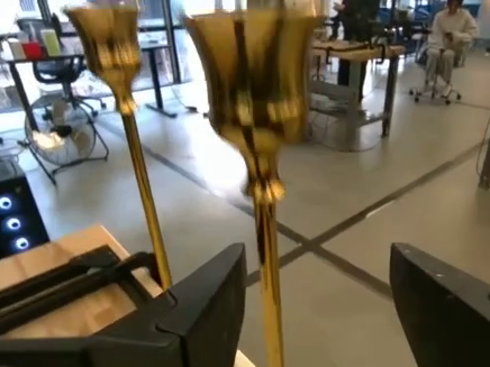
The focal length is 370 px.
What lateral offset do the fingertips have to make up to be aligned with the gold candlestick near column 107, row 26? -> 0.085 m to the left
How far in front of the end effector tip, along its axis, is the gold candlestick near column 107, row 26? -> 0.065 m
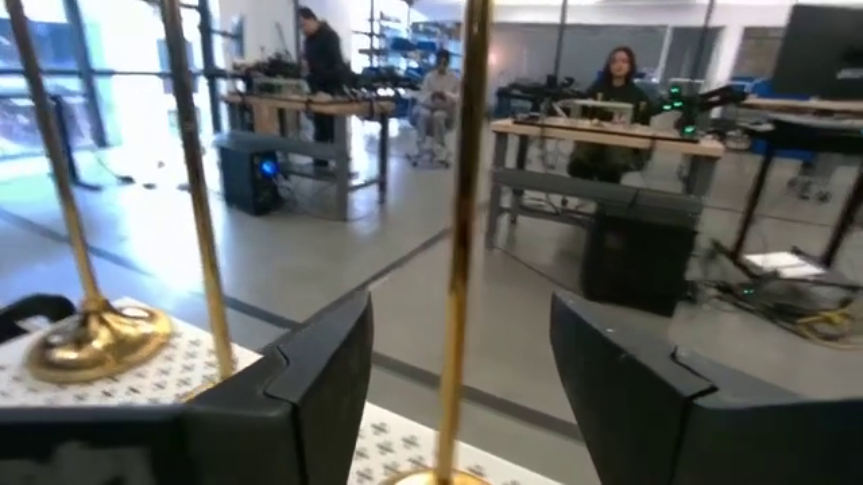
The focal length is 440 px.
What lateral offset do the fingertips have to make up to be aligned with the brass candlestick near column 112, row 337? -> 0.183 m to the left
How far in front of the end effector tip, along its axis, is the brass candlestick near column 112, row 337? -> 0.106 m
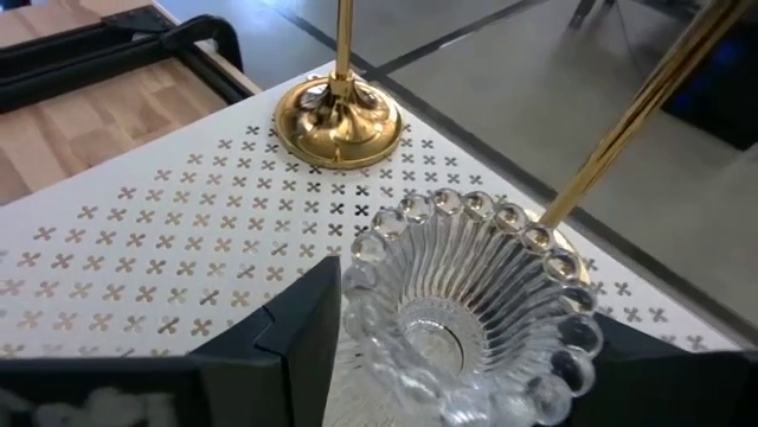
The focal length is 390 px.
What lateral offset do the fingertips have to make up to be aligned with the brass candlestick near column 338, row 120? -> 0.030 m to the left
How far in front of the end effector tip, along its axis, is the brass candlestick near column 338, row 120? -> 0.095 m
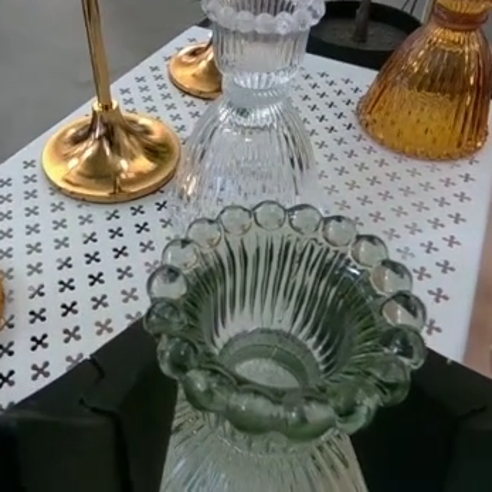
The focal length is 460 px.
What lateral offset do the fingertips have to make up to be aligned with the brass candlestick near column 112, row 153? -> 0.056 m to the left
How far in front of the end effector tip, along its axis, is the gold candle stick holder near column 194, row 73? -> 0.197 m
